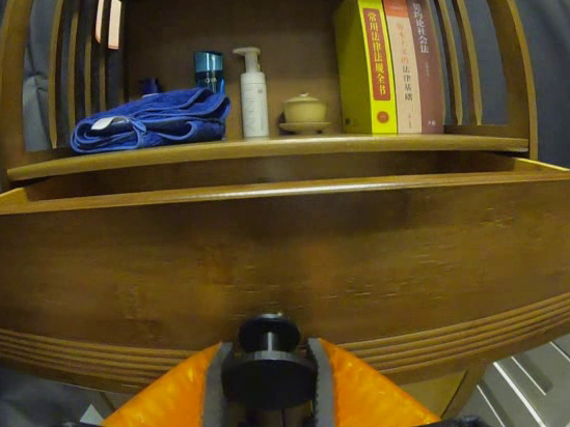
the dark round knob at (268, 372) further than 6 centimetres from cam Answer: Yes
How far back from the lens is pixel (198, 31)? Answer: About 56.6 centimetres from the camera.
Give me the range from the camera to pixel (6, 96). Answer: Its depth is about 25.0 centimetres.
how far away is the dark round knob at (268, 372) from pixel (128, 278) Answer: ~8.1 centimetres
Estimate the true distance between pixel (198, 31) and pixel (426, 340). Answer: Straight line: 68.2 centimetres.
